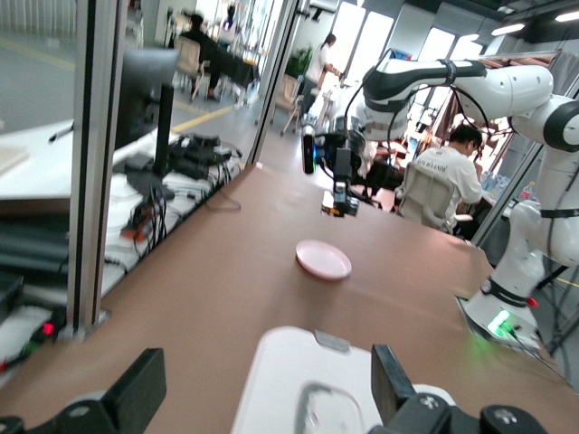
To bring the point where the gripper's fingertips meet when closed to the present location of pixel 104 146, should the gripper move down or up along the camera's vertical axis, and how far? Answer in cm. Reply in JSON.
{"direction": "up", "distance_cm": 15.8}

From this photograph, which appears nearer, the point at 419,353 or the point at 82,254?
the point at 82,254

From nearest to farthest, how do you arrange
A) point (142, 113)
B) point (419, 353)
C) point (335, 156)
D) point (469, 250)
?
point (335, 156) < point (419, 353) < point (142, 113) < point (469, 250)

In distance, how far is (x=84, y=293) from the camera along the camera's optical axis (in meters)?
0.56

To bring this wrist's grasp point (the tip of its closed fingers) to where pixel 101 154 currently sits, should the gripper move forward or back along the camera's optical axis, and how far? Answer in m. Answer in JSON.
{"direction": "forward", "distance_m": 0.286}

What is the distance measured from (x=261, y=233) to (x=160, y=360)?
100.8 centimetres

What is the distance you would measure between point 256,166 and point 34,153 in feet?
2.90

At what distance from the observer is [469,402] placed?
0.78m

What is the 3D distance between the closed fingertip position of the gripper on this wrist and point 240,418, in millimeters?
336

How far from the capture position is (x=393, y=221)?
5.358 feet

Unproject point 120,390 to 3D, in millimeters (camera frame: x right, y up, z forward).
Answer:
(-57, -56, 115)

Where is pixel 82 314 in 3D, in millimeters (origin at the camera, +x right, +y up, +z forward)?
(-349, -155, 579)

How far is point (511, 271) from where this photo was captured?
1.01 m

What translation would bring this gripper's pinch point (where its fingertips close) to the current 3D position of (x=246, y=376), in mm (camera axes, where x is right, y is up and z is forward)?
(-77, -234, 499)

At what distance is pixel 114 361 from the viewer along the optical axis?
1.978 feet

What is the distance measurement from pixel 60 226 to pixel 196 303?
325mm

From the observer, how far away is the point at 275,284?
0.94m

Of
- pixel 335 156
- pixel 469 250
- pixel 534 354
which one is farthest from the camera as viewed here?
pixel 469 250

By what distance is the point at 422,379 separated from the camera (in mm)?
802

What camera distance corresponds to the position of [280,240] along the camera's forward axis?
1156mm

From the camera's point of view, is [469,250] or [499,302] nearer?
[499,302]

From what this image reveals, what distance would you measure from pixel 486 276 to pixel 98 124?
4.816ft

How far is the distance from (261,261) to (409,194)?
2.04 m

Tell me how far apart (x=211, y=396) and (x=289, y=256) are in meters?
0.53

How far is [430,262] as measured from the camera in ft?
4.50

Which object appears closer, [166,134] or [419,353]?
[419,353]

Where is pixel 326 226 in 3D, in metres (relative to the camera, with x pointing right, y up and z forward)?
(0.131, -0.022, 1.360)
